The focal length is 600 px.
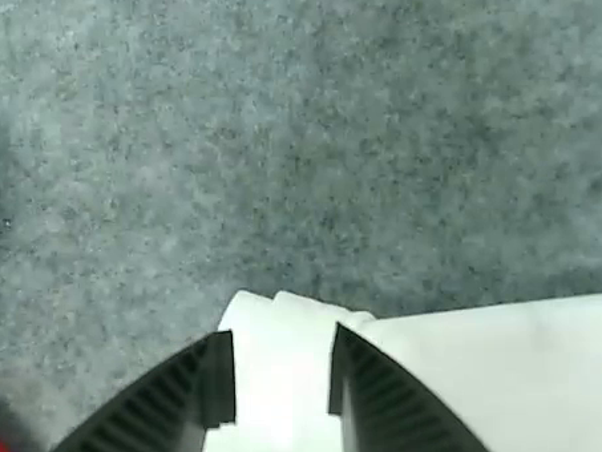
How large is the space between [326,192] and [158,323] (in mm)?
61

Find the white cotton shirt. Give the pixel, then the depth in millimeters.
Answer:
[536,379], 162 millimeters

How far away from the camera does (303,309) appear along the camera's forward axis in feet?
0.548

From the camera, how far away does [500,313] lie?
163 millimetres

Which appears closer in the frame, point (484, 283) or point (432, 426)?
point (432, 426)

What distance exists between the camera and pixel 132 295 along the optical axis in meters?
0.172

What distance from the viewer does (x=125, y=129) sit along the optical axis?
0.568 feet

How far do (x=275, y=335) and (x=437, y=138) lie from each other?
0.070 meters

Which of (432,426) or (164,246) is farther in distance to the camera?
(164,246)

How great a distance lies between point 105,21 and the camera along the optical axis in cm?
17.4

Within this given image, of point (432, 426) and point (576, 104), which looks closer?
point (432, 426)

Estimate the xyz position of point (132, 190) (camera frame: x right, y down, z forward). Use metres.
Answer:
(-0.049, -0.010, 0.172)

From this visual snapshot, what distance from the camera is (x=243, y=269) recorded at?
6.68 inches

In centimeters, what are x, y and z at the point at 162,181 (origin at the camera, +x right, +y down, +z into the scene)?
(-4.0, -1.3, 17.2)

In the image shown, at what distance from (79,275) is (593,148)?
14.7 centimetres

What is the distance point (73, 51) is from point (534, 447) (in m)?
0.170

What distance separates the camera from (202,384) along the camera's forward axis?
114 millimetres

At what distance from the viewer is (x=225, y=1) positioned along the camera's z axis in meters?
0.172
